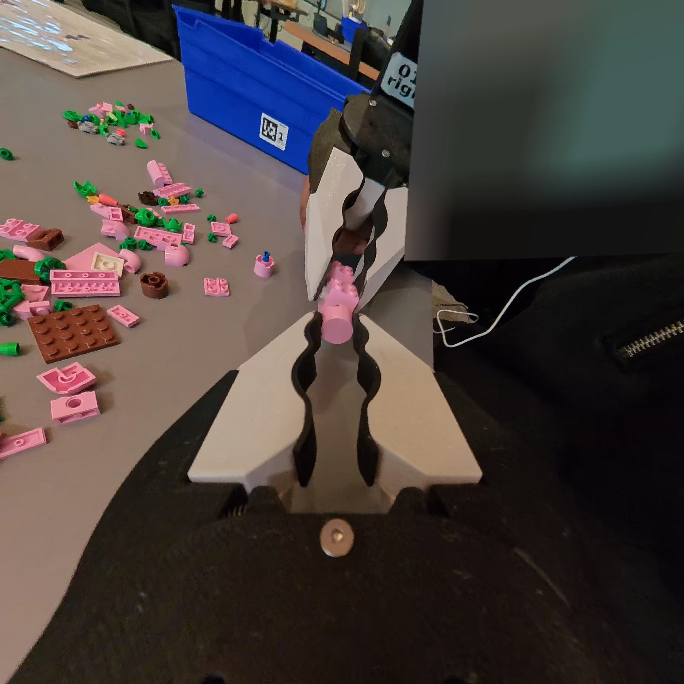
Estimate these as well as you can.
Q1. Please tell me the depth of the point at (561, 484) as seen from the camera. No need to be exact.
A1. Close to 16 cm.

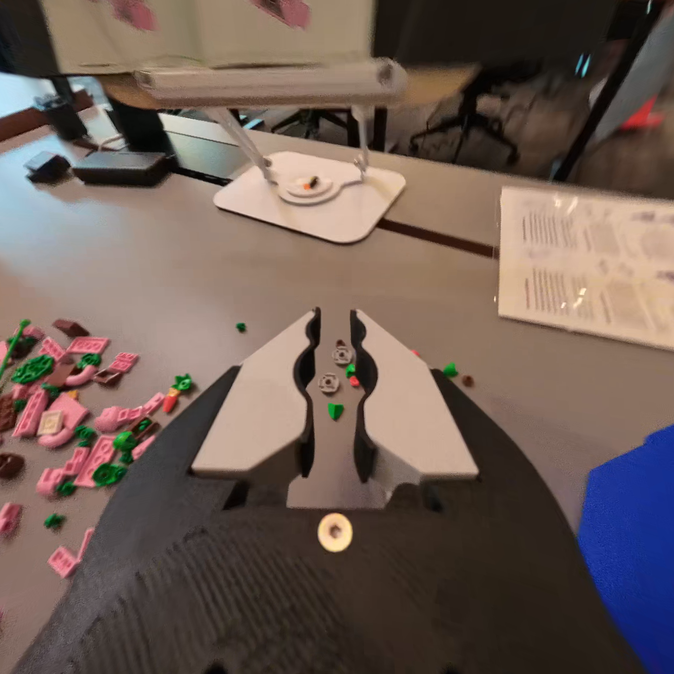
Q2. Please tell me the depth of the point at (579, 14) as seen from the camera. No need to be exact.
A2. Close to 18 cm.

